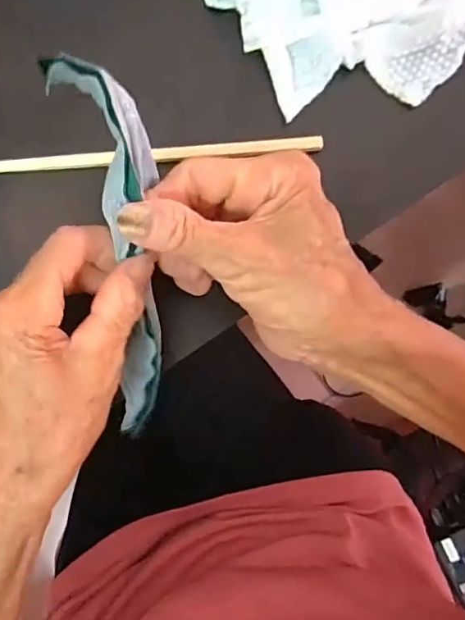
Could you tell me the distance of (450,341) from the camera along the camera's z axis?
0.252 m

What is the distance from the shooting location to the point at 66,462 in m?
0.210

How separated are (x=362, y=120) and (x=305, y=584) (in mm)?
295

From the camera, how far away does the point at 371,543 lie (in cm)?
41.7

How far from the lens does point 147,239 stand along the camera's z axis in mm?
227

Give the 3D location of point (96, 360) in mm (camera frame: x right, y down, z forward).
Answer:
(-61, 23, 216)

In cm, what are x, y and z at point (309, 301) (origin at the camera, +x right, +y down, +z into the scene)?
(2.5, -0.1, 22.4)

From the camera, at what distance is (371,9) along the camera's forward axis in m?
0.314

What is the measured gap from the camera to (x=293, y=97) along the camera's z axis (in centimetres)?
31.3

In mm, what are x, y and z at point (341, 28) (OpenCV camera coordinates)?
(48, -143, 312)

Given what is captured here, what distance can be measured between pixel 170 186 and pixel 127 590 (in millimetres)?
300

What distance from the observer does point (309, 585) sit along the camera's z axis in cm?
36.7

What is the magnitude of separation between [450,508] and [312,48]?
56.7cm

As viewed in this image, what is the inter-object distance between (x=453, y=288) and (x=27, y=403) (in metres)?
1.018

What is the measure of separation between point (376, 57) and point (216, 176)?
0.134 m

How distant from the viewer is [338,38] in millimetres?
313

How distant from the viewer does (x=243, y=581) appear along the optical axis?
0.375 metres
